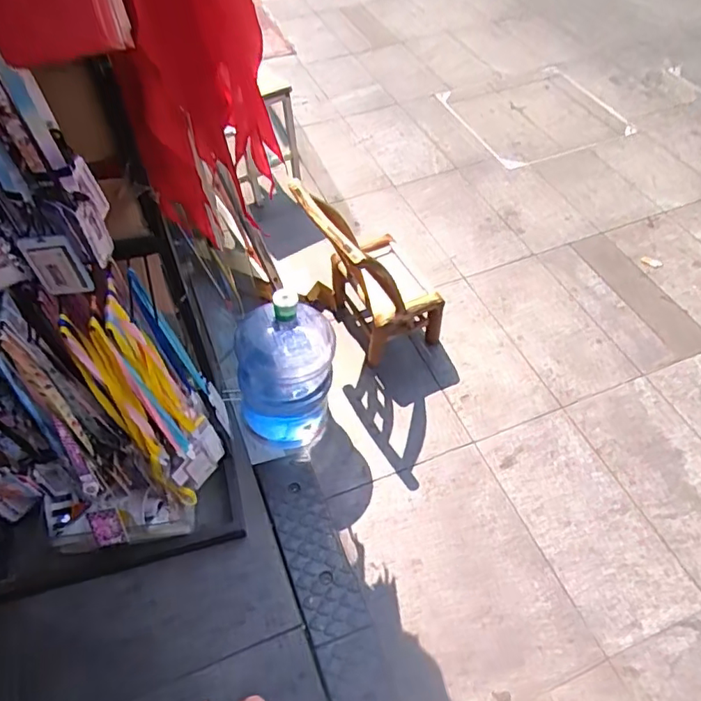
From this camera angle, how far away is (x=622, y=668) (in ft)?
4.064

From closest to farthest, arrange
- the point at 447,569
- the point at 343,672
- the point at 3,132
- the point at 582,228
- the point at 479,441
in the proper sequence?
1. the point at 3,132
2. the point at 343,672
3. the point at 447,569
4. the point at 479,441
5. the point at 582,228

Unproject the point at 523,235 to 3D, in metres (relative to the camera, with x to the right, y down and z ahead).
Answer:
(0.700, -0.466, 2.250)

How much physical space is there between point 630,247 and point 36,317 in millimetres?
2074

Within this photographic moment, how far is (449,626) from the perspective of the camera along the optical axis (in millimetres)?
1300

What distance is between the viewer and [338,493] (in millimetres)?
1488

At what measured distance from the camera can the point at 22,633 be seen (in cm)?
124.4

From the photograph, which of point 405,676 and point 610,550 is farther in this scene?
point 610,550

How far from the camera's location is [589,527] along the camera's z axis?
4.715 ft

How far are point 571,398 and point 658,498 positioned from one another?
1.168 feet

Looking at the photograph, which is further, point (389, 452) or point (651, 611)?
point (389, 452)

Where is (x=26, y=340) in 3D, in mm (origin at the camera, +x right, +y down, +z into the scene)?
(-567, -18, 973)

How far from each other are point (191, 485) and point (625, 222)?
6.573ft

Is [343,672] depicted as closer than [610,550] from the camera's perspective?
Yes

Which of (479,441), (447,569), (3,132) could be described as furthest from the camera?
(479,441)

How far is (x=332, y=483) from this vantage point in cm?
150.4

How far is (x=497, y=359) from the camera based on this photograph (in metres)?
1.807

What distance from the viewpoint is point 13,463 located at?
1201 millimetres

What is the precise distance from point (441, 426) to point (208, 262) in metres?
0.950

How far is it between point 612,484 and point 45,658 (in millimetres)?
1437

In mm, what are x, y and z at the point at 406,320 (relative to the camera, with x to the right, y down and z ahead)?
(167, -90, 1657)

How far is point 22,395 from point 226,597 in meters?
0.637

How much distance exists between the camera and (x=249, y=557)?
1.350 meters
